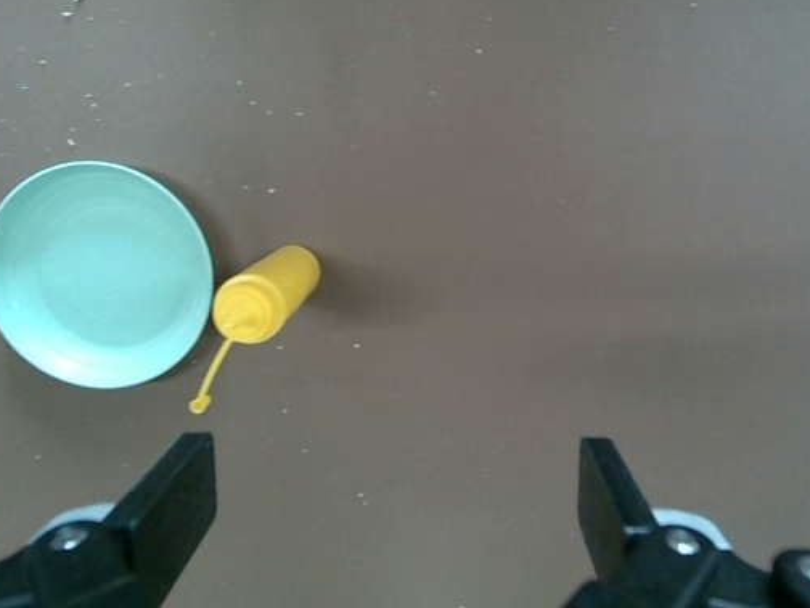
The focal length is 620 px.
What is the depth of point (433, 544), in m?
0.59
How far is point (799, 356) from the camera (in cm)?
56.5
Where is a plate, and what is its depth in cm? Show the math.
Location: (95, 261)
Endpoints: (96, 163), (96, 386)
Span in pixels = 386 - 163 = 223 px
Real span ≈ 19.6 cm
Distance = focal length · real span / span in pixels = 620 · 19.6 / 223 = 54.5 cm
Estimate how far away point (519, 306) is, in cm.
55.7
